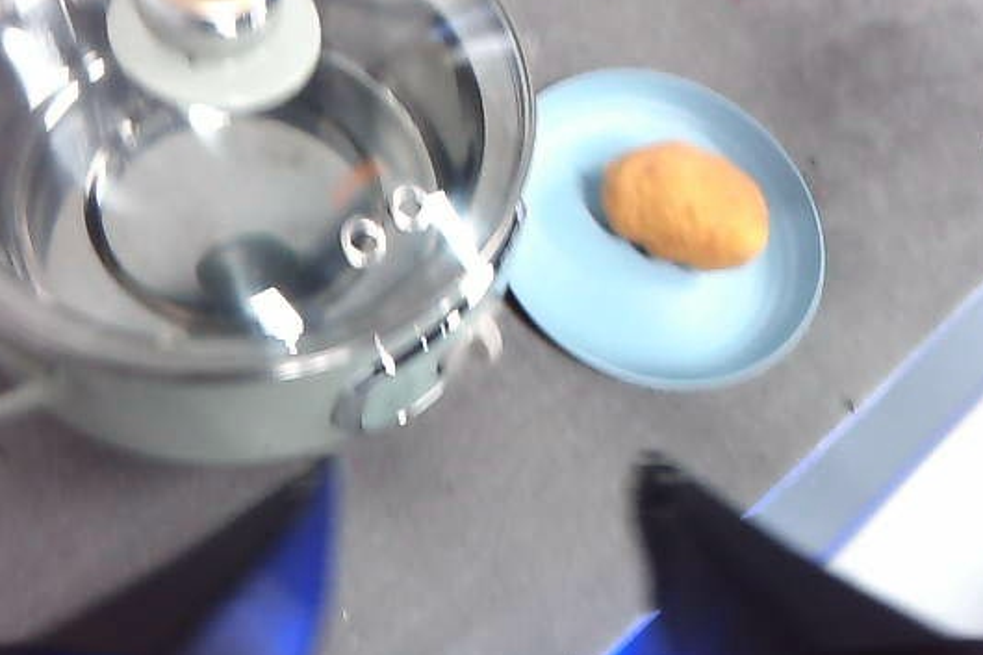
Operator: How long is the potato in reality, in cm?
Robot: roughly 9 cm
Operator: how wide is the potato, more than 4 cm? Write 1 for yes and 0 for no.
Robot: 1
Operator: Need to know the nearer one: the lid or the potato.
Robot: the lid
